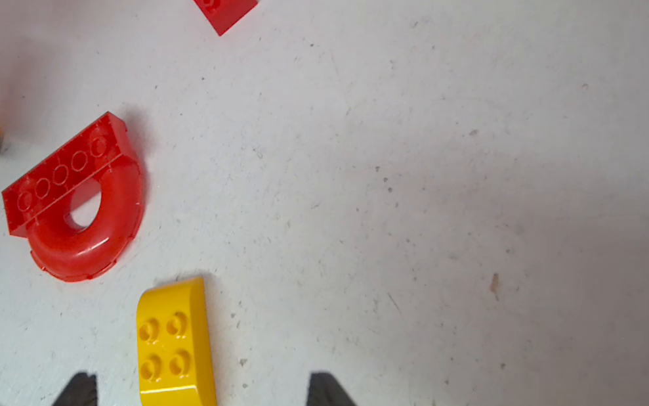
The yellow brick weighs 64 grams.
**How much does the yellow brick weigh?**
The yellow brick weighs 64 grams.

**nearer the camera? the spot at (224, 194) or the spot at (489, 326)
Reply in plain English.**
Between the spot at (224, 194) and the spot at (489, 326), the one that comes first in depth is the spot at (489, 326).

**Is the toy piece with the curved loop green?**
No, the toy piece with the curved loop is red.

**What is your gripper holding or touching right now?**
My gripper isn't holding or touching anything.

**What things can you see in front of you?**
Red looped toy brick, yellow brick, part of another red piece, dark gripper tips, speckled pale surface

